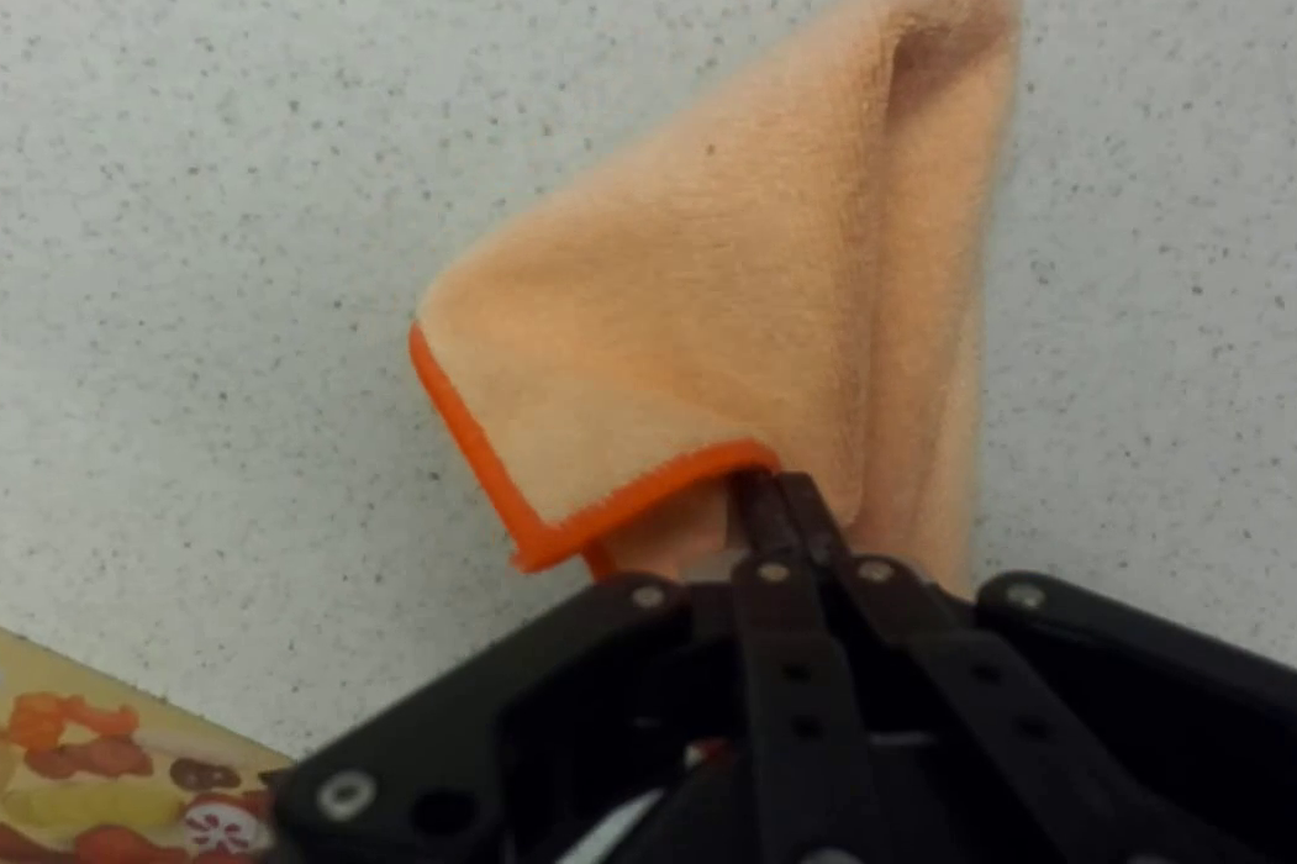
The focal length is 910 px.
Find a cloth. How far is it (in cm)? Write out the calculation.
Position in the image: (706, 322)
Endpoints: (454, 264), (979, 280)
Apparent span = sqrt((979 - 454)^2 + (280 - 264)^2) = 525 px
Real span: about 11.6 cm
Distance from the camera = focal length * real span / apparent span = 910 * 11.6 / 525 = 20.1 cm
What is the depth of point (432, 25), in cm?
19.6
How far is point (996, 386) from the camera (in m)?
0.22
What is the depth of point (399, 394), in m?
0.23
